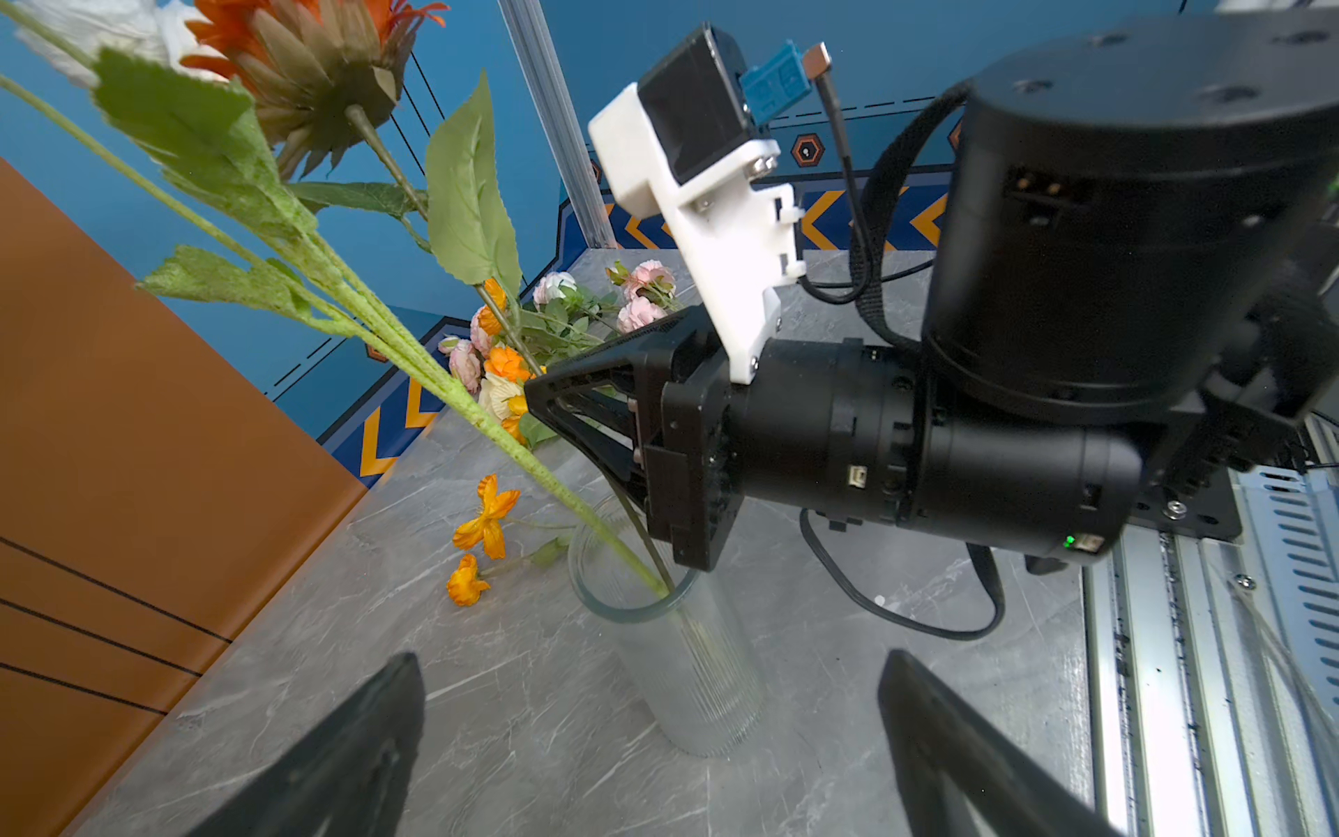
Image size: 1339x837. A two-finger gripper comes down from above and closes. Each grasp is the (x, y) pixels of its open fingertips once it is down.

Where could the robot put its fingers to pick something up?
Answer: [[460, 552], [485, 613]]

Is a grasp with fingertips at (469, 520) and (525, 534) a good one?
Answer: Yes

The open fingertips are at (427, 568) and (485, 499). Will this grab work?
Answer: No

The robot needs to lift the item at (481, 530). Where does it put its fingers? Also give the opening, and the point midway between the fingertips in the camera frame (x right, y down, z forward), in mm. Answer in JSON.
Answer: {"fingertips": [[455, 564], [521, 488]], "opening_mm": 89, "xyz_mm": [-159, 105, 459]}

